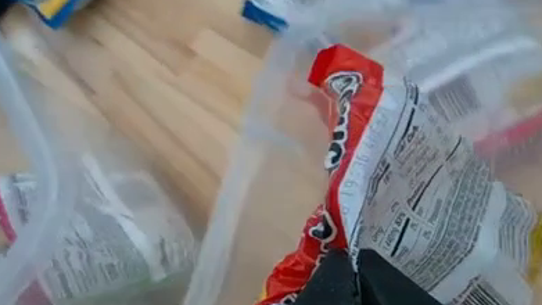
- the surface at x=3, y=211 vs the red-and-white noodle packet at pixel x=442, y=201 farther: The surface at x=3, y=211.
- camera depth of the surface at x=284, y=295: 100 millimeters.
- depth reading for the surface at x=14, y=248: 181 millimeters.
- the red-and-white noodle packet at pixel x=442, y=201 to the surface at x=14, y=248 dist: 161 millimeters.
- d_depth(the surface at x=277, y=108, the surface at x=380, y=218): 229 millimeters.
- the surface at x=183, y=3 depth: 463 millimeters.
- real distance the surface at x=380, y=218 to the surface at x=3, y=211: 263 millimeters.
